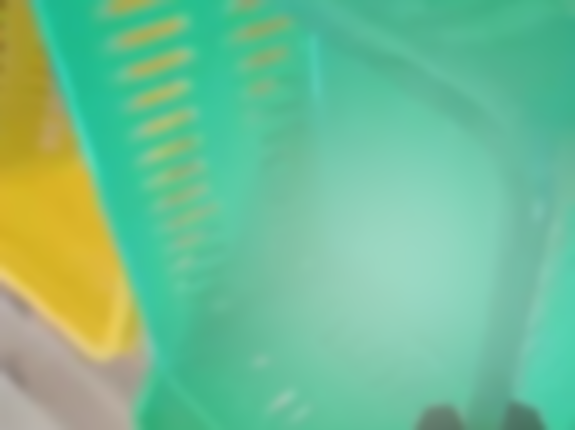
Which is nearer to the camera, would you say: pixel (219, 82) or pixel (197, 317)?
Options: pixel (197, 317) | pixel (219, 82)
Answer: pixel (219, 82)
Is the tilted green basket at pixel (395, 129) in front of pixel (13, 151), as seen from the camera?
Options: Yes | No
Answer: Yes
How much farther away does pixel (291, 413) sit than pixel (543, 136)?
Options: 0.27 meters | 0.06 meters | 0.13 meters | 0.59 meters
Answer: 0.13 meters
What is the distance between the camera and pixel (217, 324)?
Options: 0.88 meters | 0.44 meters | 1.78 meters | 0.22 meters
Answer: 0.22 meters
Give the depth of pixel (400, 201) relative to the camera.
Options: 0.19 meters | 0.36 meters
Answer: 0.19 meters
